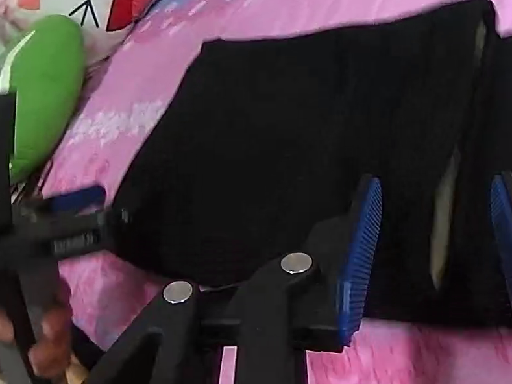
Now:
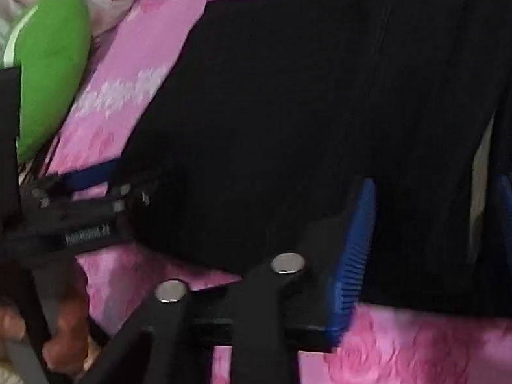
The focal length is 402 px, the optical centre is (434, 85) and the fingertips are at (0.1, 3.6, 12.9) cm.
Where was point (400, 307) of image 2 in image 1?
[378, 319]
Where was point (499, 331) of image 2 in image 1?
[464, 344]
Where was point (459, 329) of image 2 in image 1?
[430, 341]
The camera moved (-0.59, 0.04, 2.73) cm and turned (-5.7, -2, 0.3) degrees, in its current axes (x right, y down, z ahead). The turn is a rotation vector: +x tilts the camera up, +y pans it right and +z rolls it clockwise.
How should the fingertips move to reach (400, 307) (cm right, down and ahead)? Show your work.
Same point in image 1: (378, 319)
Lens distortion: too large to triangulate
Depth: about 15.3 cm
Right of the camera: about -1.5 cm
Down from the camera: about 9.5 cm
From the fingertips = (right, down, depth) - fingertips = (-1.5, 9.5, 15.3) - (0.1, 3.6, 12.9) = (-1.6, 5.9, 2.4) cm
Between the fingers? no
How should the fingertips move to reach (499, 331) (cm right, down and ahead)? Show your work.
Same point in image 1: (464, 344)
Lens distortion: too large to triangulate
Depth: about 13.6 cm
Right of the camera: about 2.6 cm
Down from the camera: about 9.8 cm
From the fingertips = (right, down, depth) - fingertips = (2.6, 9.8, 13.6) - (0.1, 3.6, 12.9) = (2.5, 6.2, 0.7) cm
Between the fingers? no
